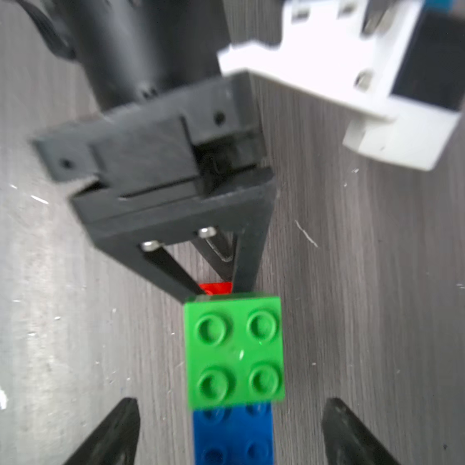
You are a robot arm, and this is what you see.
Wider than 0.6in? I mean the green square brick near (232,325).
yep
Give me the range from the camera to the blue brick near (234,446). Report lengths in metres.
It's roughly 0.102m from the lens.
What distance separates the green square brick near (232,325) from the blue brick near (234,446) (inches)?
The distance is about 1.8in.
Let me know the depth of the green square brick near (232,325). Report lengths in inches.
I'd estimate 3.5in.
